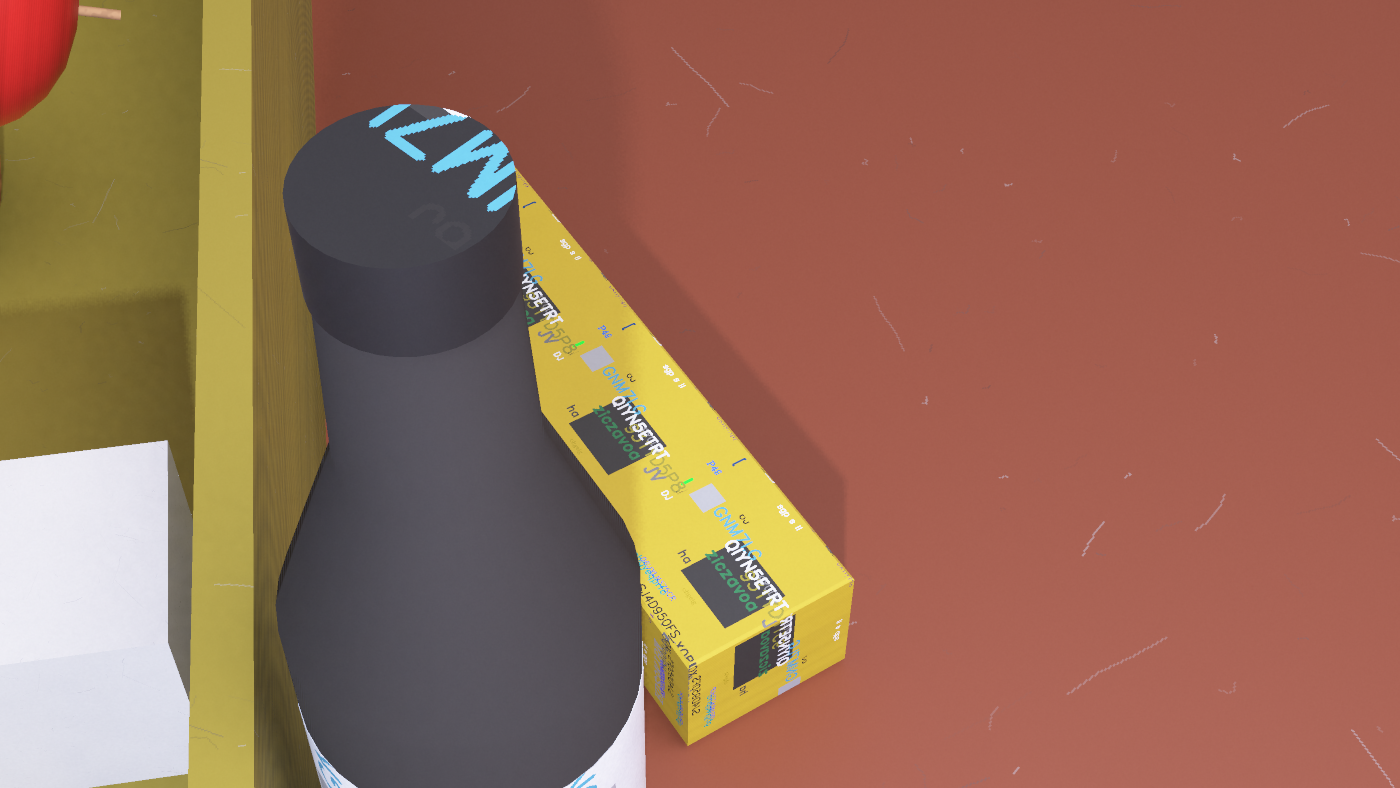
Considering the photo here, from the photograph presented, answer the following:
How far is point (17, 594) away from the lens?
0.426m

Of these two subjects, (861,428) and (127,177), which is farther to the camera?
(127,177)

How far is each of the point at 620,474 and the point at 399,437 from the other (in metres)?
0.200

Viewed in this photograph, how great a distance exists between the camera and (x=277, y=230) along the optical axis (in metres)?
0.457

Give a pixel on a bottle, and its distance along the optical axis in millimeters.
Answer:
(445, 489), 285 millimeters

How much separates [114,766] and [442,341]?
0.232 metres

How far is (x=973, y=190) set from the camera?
0.586 m

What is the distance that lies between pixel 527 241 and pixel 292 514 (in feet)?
0.404

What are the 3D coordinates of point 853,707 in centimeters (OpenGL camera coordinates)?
(3.6, -7.4, -47.6)

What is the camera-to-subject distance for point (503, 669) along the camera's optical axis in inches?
12.08

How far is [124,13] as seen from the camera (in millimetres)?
628

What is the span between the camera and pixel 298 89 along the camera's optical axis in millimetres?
553

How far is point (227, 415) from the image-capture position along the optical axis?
1.236 feet

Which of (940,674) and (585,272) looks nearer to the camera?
(940,674)

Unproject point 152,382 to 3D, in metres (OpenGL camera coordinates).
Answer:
(-0.145, 0.003, -0.533)

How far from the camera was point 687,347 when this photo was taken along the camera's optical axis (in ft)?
1.794

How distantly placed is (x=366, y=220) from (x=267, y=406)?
155 millimetres
